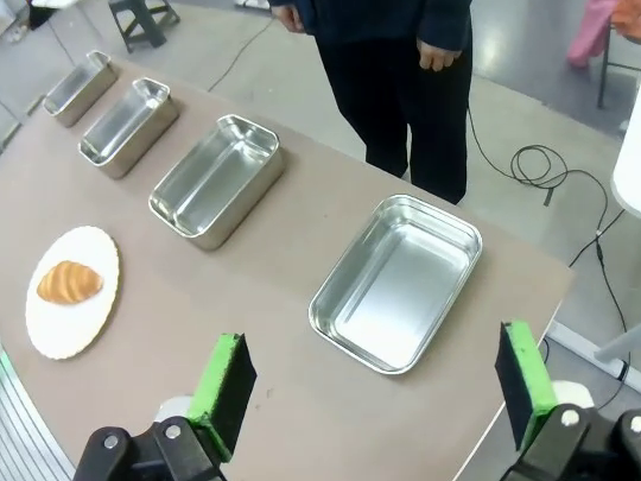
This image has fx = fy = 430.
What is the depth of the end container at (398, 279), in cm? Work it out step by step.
Actual size: about 19.0 cm
Edge pixels: (350, 354), (441, 209)
Apparent size = sqrt((441 - 350)^2 + (354 - 209)^2) = 171 px
Distance from the camera = focal length * actual size / apparent size = 430 * 19.0 / 171 = 47.8 cm
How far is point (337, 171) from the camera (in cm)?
57.9
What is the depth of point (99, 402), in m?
0.485
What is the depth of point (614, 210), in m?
1.429
